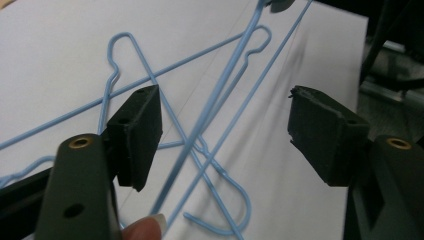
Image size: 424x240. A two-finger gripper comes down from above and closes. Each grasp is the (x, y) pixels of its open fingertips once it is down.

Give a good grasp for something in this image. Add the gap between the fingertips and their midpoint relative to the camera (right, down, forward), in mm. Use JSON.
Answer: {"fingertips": [[235, 39], [257, 47]], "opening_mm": 26, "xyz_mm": [39, -86, 244]}

